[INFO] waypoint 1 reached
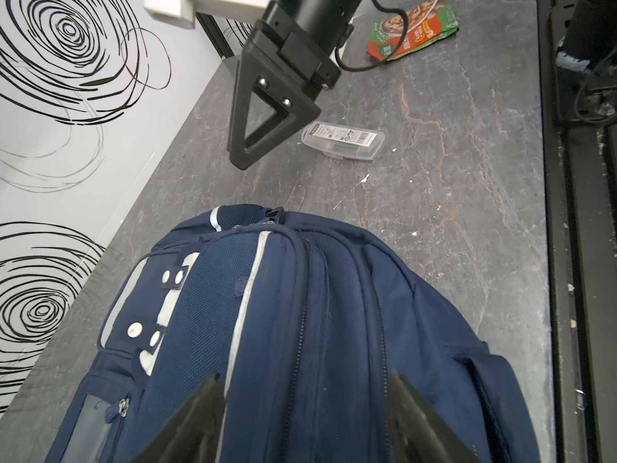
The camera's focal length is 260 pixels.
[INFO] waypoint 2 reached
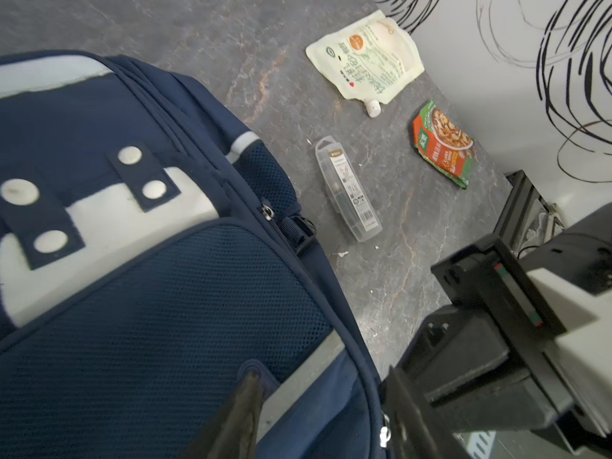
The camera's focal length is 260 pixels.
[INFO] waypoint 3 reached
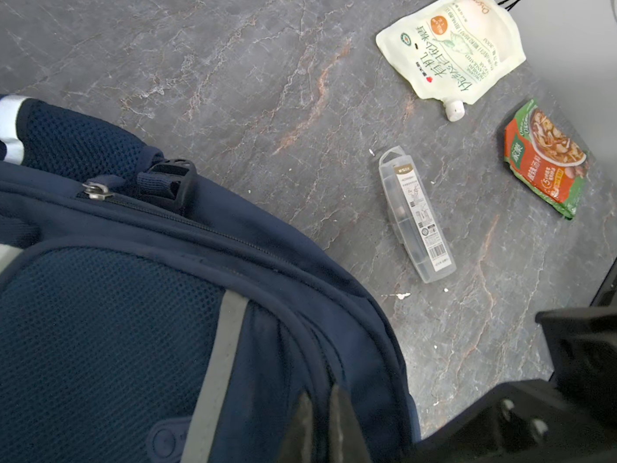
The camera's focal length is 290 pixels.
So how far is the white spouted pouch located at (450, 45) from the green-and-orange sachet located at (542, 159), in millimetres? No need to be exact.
193
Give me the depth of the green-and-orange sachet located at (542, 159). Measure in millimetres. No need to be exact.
391
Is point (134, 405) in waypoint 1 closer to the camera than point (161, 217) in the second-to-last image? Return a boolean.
False
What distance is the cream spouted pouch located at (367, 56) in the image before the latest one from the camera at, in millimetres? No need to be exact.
435
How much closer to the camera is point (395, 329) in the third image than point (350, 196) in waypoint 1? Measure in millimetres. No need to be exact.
66
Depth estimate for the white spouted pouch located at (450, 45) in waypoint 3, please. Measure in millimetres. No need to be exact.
390
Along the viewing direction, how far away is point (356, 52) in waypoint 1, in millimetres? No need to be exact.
505
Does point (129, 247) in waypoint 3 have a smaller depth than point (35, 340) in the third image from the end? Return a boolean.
True
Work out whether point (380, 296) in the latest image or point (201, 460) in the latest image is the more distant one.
point (380, 296) in the latest image
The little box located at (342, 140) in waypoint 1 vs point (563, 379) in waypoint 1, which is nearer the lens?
point (563, 379) in waypoint 1
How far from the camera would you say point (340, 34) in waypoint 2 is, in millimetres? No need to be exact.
428
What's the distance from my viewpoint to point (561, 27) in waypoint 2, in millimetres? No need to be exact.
390
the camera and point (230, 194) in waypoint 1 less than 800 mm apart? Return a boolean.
True
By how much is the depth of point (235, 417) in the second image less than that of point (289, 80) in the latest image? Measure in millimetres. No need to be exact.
250
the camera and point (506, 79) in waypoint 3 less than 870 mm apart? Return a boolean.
True
